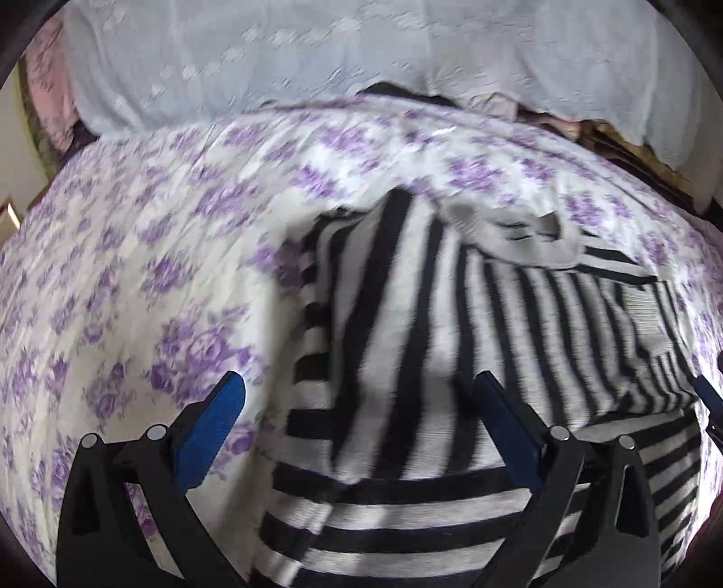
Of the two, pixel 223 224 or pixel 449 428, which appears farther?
pixel 223 224

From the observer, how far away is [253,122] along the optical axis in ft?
1.12

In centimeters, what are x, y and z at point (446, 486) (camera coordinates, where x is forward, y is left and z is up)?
(10.4, -4.1, -8.8)

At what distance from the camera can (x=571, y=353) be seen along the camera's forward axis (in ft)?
0.45

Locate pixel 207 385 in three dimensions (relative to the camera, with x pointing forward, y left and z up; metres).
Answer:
(0.130, 0.082, -0.047)

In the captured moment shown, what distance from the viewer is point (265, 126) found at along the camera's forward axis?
32.4 centimetres

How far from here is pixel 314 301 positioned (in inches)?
6.44

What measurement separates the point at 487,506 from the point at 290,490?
3.73 inches

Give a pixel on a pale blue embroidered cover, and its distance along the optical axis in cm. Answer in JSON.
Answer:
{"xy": [316, 59], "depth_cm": 36.6}

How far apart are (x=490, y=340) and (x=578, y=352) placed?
0.07 metres

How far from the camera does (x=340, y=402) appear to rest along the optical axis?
122 millimetres

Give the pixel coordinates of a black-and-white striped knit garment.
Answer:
(452, 326)

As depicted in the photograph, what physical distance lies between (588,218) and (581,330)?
204mm

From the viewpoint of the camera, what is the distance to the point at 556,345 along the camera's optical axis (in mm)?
143

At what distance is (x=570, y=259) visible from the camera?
0.20 meters

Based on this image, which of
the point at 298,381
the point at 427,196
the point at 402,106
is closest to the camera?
the point at 298,381

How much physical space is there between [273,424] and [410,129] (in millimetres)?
365

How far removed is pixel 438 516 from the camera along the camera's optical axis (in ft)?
0.32

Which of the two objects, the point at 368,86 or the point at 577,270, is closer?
the point at 577,270
